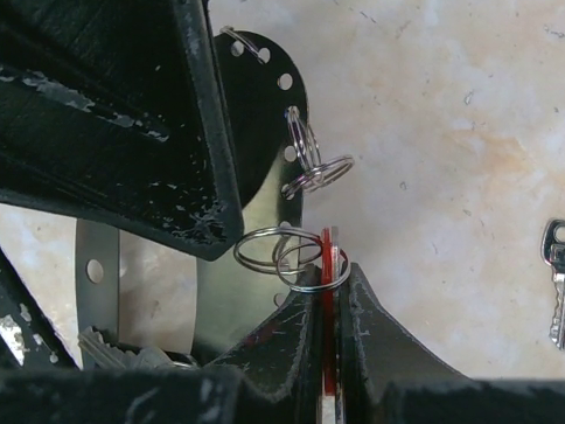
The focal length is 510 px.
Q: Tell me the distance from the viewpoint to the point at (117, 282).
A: The distance between the lens and the point at (117, 282) is 0.182 metres.
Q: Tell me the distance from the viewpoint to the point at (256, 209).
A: The distance between the lens and the point at (256, 209) is 0.138 metres.
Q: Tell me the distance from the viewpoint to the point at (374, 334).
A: The distance between the lens and the point at (374, 334) is 0.090 metres.
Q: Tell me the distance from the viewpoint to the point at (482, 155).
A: The distance between the lens and the point at (482, 155) is 0.197 metres.
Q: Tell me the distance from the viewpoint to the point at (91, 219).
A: The distance between the lens and the point at (91, 219) is 0.105 metres.
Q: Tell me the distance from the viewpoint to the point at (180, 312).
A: The distance between the lens and the point at (180, 312) is 0.187 metres.
